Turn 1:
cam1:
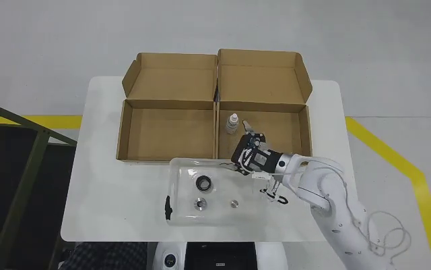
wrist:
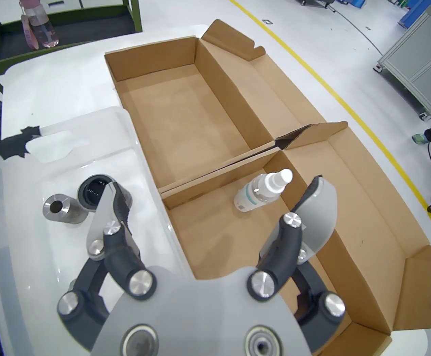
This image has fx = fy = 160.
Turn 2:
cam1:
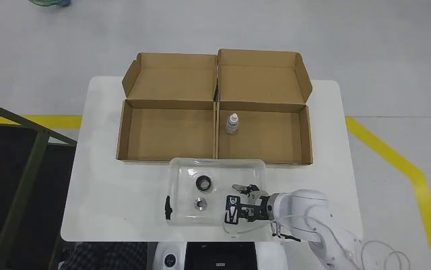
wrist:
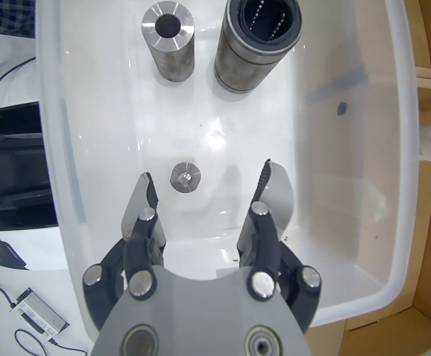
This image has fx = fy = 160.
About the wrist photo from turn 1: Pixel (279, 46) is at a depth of 166.0 cm.
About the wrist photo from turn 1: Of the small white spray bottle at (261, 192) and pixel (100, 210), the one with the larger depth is the small white spray bottle at (261, 192).
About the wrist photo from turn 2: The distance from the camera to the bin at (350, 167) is 12.5 cm.
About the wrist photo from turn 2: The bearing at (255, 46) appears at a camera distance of 9.6 cm.
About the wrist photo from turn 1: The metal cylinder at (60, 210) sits 20.9 cm from the camera.
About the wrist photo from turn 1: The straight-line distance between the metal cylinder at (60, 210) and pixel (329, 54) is 276.0 cm.
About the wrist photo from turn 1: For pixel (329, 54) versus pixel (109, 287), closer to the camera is pixel (109, 287).
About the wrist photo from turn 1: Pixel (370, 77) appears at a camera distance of 188.9 cm.
